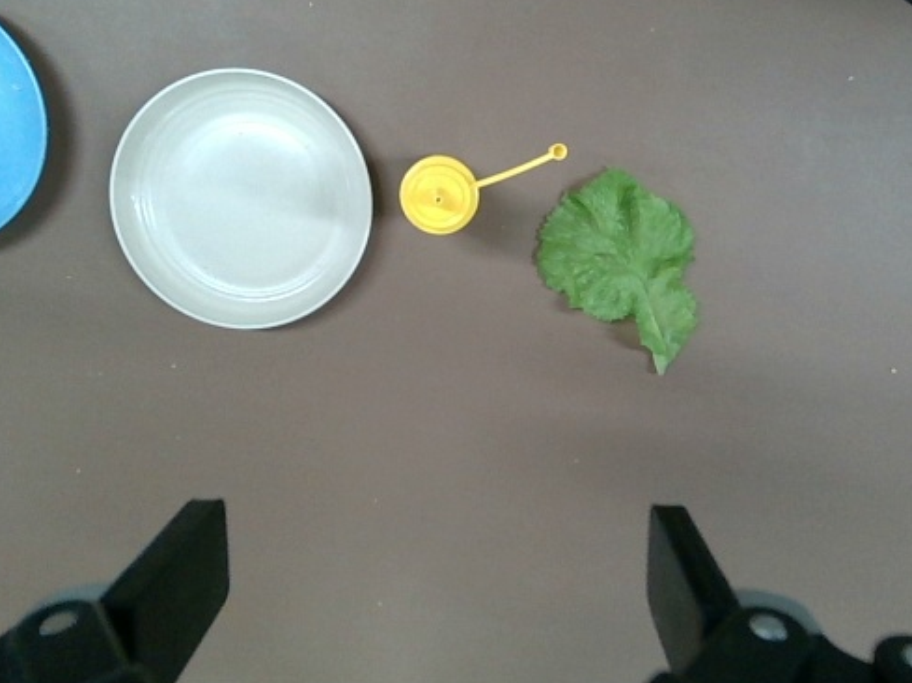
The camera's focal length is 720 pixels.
- remaining stroke from the jaw tips to the green lettuce leaf @ <618, 245> (centimeters): 42
- the green lettuce leaf @ <618, 245> L/R of the fingertips: right
